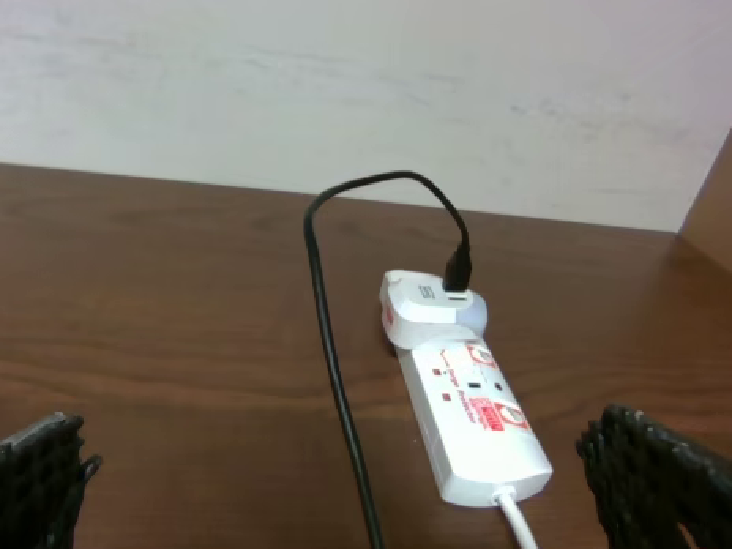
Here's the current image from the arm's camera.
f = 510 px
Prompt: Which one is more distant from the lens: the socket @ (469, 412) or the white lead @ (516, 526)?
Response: socket

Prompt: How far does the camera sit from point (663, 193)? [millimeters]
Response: 697

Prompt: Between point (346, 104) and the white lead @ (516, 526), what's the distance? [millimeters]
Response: 450

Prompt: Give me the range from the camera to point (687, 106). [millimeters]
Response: 637

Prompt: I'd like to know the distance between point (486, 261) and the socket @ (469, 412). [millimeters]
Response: 260

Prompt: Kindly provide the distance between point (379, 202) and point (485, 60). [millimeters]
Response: 193

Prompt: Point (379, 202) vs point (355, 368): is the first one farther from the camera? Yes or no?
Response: Yes.

